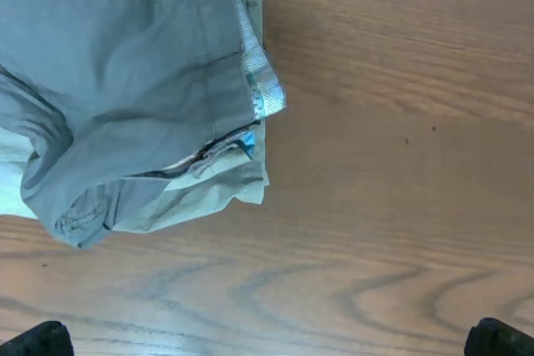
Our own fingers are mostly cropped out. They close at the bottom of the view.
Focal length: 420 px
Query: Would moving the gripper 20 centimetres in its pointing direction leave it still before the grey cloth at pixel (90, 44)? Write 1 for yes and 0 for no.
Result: 1
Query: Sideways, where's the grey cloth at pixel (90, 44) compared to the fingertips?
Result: Roughly 16.6 centimetres to the left.
